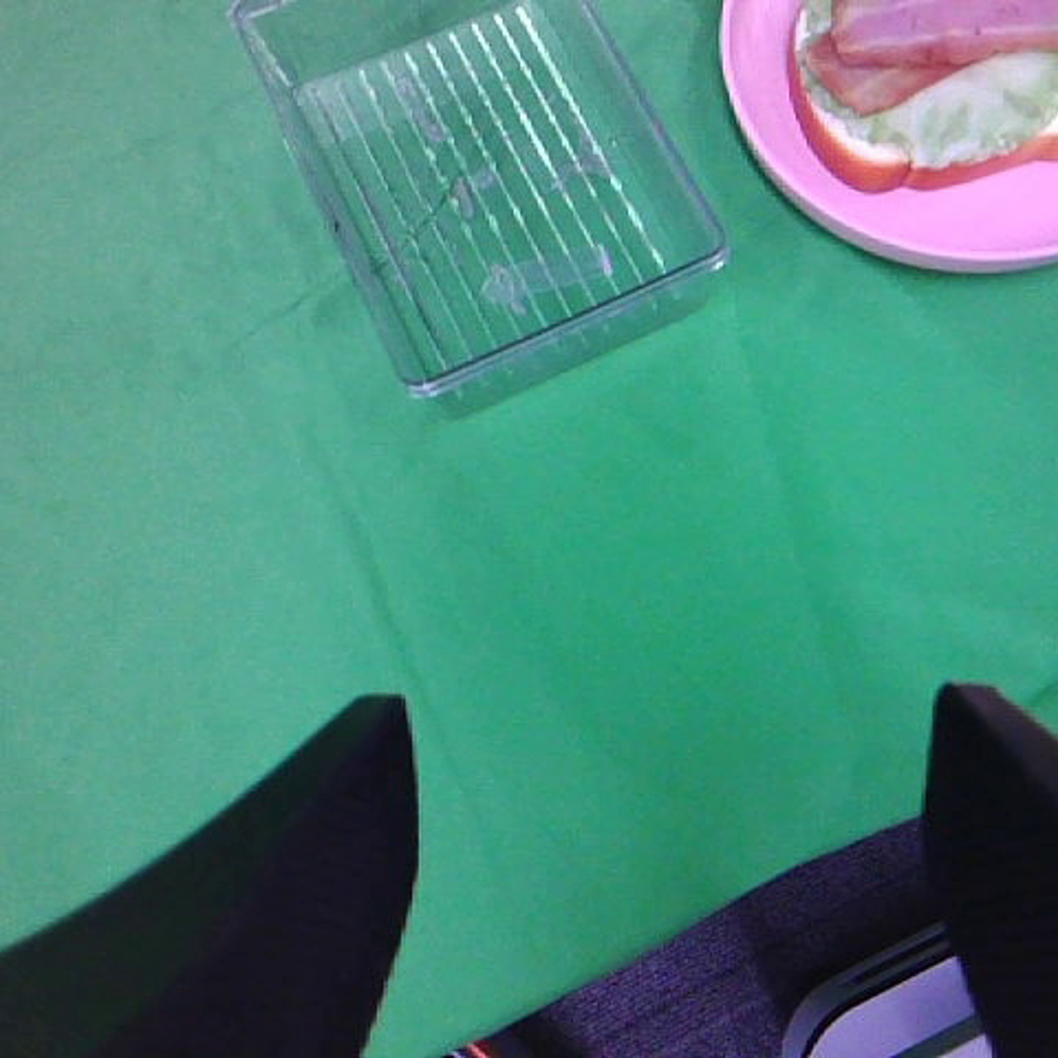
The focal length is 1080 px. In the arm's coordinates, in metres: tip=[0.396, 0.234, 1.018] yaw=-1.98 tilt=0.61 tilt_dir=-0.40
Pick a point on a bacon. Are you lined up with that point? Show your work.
Bacon: at (869, 89)
Going straight down, the gripper lands at: (655, 760)
Offset right in the picture ≈ 0.085 m
Offset up in the picture ≈ 0.266 m
Picture right, in the arm's axes = (cos(yaw), sin(yaw)) = (cos(-1.98), sin(-1.98)) = (-0.398, -0.917)
Picture up, in the arm's axes = (-sin(yaw), cos(yaw)) = (0.917, -0.398)
Move = offset right * picture right + offset up * picture up = 0.085 * (-0.398, -0.917) + 0.266 * (0.917, -0.398) = (0.210, -0.184) m
New position = tip + move = (0.396, 0.234) + (0.210, -0.184) = (0.606, 0.050) m
Distance to move = sqrt(0.210^2 + (-0.184)^2) = 0.279 m
Lined up (within 0.02 m)? 0.279 >= 0.02, so no
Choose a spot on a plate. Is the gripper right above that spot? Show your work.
Plate: at (1034, 214)
Going straight down, the gripper lands at: (655, 760)
Offset right in the picture ≈ 0.157 m
Offset up in the picture ≈ 0.222 m
Picture right, in the arm's axes = (cos(yaw), sin(yaw)) = (cos(-1.98), sin(-1.98)) = (-0.398, -0.917)
Picture up, in the arm's axes = (-sin(yaw), cos(yaw)) = (0.917, -0.398)
Move = offset right * picture right + offset up * picture up = 0.157 * (-0.398, -0.917) + 0.222 * (0.917, -0.398) = (0.141, -0.232) m
New position = tip + move = (0.396, 0.234) + (0.141, -0.232) = (0.537, 0.002) m
Distance to move = sqrt(0.141^2 + (-0.232)^2) = 0.271 m
Lined up (within 0.02 m)? 0.271 >= 0.02, so no
